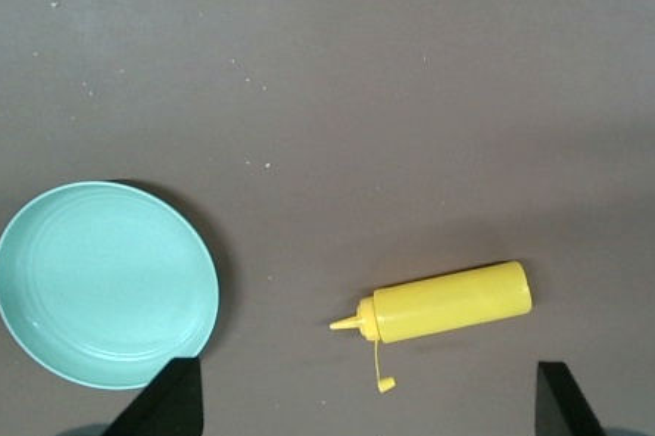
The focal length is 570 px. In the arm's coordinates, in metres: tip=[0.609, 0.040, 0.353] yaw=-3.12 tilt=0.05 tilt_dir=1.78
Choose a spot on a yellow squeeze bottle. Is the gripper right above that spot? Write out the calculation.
Yellow squeeze bottle: at (473, 296)
Spot straight below the gripper: (393, 165)
Error right in the image: about 0.069 m
Error up in the image: about -0.110 m
Image right, in the arm's axes = (cos(yaw), sin(yaw)) = (cos(-3.12), sin(-3.12)) = (-1.000, -0.022)
Image up, in the arm's axes = (-sin(yaw), cos(yaw)) = (0.022, -1.000)
Move = error right * image right + error up * image up = 0.069 * (-1.000, -0.022) + (-0.110) * (0.022, -1.000) = (-0.071, 0.108) m
New position = tip + move = (0.609, 0.040) + (-0.071, 0.108) = (0.538, 0.148) m
Distance to move = sqrt((-0.071)^2 + 0.108^2) = 0.129 m
Lined up (within 0.02 m)? 0.129 >= 0.02, so no
